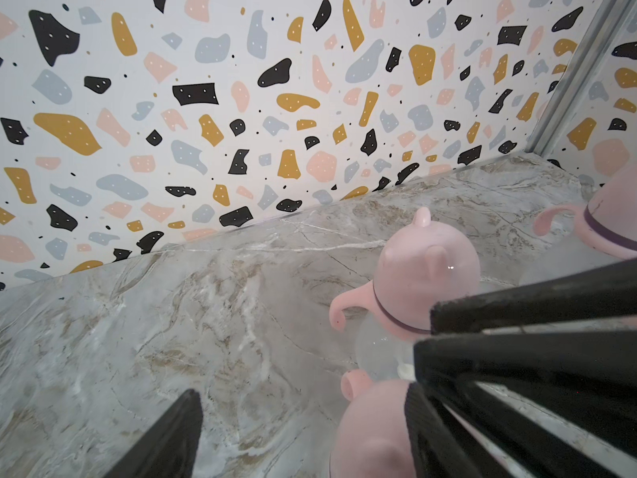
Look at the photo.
**Question:** Say the depth of the spot at <202, 212>. Answer in meters. Just the number.
**Answer:** 0.446

**Question:** Say the depth of the spot at <176, 358>. Answer in meters. Just the number.
**Answer:** 0.304

**Question:** Say the depth of the spot at <289, 157>. Answer in meters. Just the number.
**Answer:** 0.448

**Question:** Say the depth of the spot at <81, 260>. Answer in meters. Just the number.
**Answer:** 0.410

**Question:** Say the depth of the spot at <22, 167>. Answer in meters. Just the number.
**Answer:** 0.310

